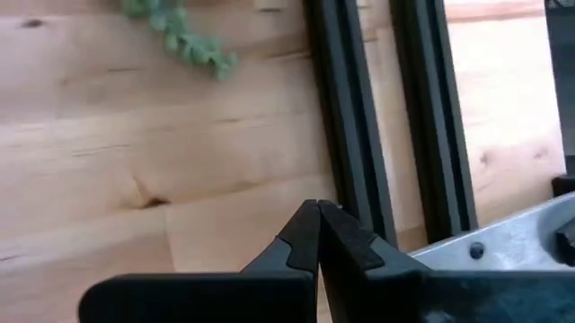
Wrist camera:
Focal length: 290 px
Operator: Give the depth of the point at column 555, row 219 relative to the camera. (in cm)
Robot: That's 18.7 cm.
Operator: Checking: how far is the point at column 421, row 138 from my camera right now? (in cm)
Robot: Looks like 16.8 cm.
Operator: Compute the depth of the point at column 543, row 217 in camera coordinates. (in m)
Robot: 0.184 m from the camera.
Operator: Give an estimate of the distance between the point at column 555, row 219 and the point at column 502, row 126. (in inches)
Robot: My estimate is 2.7 in.
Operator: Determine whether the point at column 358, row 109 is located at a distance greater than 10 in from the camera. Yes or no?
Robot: No
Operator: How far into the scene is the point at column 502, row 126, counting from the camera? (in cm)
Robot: 19.3 cm from the camera.
